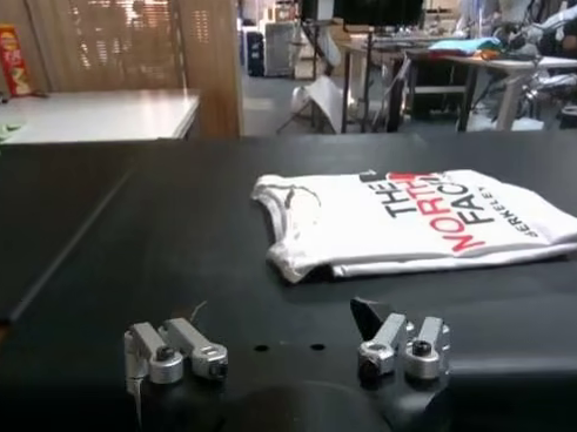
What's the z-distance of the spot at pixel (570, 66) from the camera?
1632 mm
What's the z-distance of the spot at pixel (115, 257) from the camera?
395 mm
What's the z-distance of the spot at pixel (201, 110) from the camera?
1331 mm
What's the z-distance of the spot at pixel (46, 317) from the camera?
314 mm
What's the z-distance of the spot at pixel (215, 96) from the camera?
1247 mm
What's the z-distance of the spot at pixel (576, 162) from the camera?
635 mm
